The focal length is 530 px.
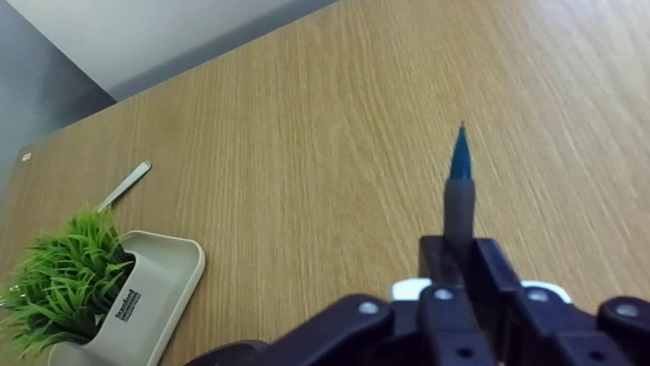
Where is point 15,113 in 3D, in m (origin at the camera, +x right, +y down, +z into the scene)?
(-0.470, -0.105, 0.862)

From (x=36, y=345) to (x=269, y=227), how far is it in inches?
7.03

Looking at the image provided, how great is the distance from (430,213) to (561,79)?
141mm

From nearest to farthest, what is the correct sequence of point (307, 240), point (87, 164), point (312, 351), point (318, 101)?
1. point (312, 351)
2. point (307, 240)
3. point (318, 101)
4. point (87, 164)

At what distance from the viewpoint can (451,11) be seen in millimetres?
484

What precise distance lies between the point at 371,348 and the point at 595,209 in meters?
0.259

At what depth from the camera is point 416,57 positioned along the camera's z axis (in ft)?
1.540

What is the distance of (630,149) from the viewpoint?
0.329 m

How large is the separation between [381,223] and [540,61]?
17.7 cm

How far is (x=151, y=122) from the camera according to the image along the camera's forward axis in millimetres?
614

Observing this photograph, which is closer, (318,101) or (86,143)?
(318,101)

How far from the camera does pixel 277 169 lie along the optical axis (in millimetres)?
468

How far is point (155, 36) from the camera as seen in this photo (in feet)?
2.653

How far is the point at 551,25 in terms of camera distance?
41.9cm

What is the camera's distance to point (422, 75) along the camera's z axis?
453 millimetres

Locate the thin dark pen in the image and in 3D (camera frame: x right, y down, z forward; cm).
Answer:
[460,200], at (4.0, 0.5, 15.4)

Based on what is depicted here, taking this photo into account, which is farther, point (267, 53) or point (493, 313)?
point (267, 53)

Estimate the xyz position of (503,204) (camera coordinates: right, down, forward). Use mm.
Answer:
(120, 14, 348)
